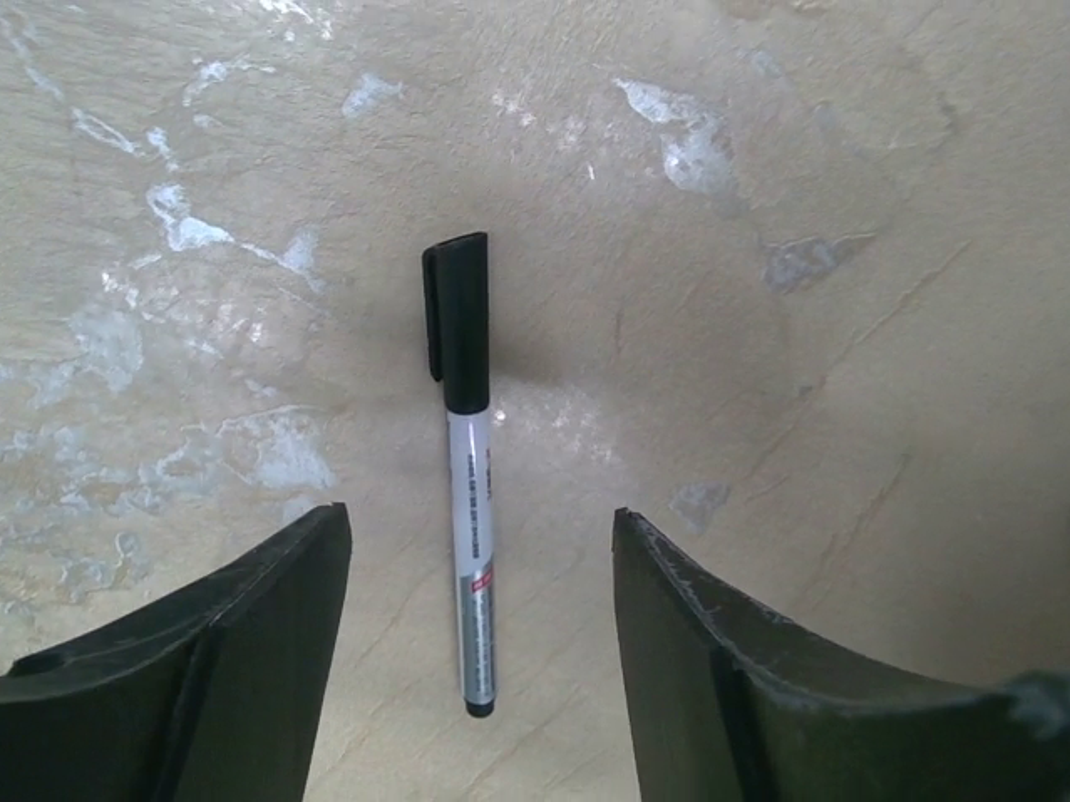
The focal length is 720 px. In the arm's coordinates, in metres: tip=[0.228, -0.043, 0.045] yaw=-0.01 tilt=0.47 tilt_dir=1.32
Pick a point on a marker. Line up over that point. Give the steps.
Marker: at (468, 478)
Spot straight below the gripper: (466, 456)
Error right in the picture ≈ 0.000 m
Error up in the picture ≈ -0.006 m
Picture right, in the arm's axes = (cos(yaw), sin(yaw)) = (cos(-0.01), sin(-0.01)) = (1.000, -0.010)
Picture up, in the arm's axes = (-sin(yaw), cos(yaw)) = (0.010, 1.000)
Move = error right × picture right + error up × picture up = 0.000 × (1.000, -0.010) + (-0.006) × (0.010, 1.000) = (0.000, -0.006) m
Target = tip + move = (0.228, -0.043) + (0.000, -0.006) = (0.228, -0.049) m
Length of the move = √(0.000² + (-0.006)²) = 0.006 m
Lined up to begin with (within 0.02 m)? 0.006 < 0.02, so yes
